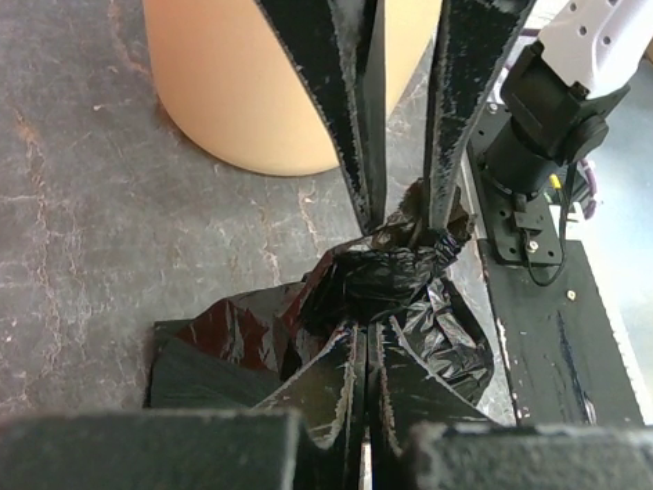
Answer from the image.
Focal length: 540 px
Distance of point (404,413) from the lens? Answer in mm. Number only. 78
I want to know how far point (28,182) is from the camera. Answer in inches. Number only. 16.1
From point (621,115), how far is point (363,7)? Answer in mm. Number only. 633
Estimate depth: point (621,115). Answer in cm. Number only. 63.0
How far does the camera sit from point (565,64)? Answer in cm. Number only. 38.7
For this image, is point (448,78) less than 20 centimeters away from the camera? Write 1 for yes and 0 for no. 1
